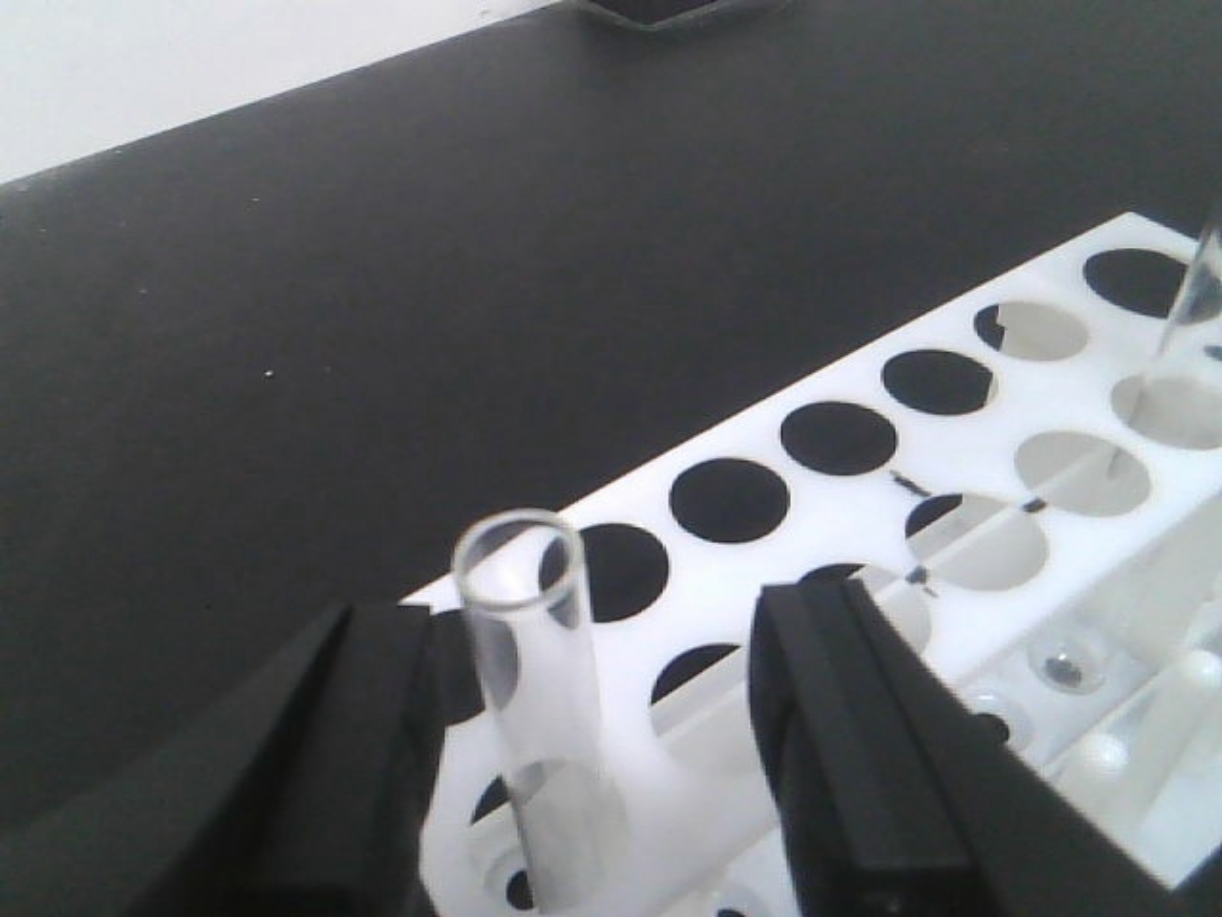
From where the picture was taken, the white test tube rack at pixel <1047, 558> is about 169 mm away.
